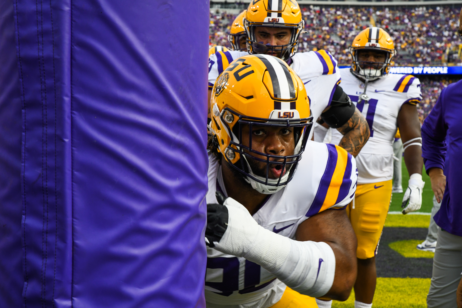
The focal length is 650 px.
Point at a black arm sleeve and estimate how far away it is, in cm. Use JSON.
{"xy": [338, 109], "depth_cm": 259.1}
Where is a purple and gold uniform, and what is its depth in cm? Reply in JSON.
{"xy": [375, 151], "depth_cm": 309.8}
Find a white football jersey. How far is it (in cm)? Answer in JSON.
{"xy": [303, 66], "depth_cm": 264.0}
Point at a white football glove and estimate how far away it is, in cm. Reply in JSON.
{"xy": [413, 194], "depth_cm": 298.2}
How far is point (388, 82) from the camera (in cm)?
320.7
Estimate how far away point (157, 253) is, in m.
1.45
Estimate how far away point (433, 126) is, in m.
2.60
